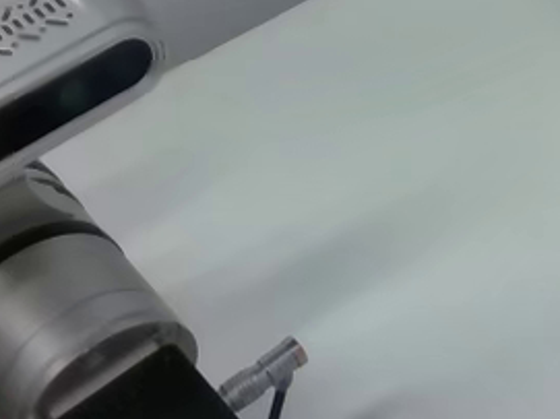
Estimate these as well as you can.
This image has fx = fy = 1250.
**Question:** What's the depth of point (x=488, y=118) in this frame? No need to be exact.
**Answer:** 0.58 m

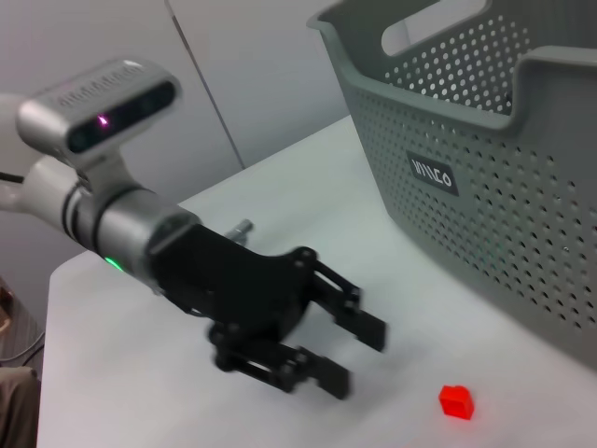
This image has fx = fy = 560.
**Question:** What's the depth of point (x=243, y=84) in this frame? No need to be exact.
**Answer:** 0.84 m

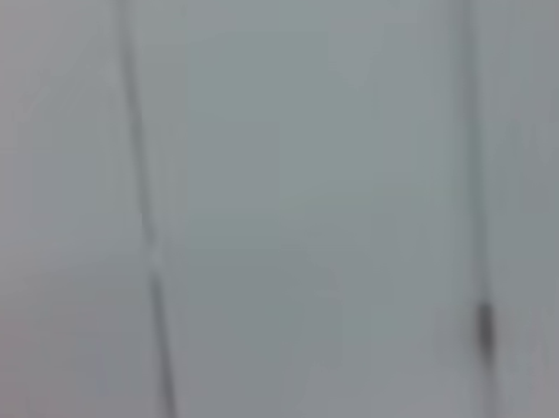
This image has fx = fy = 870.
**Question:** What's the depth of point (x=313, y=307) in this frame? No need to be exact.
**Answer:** 0.60 m

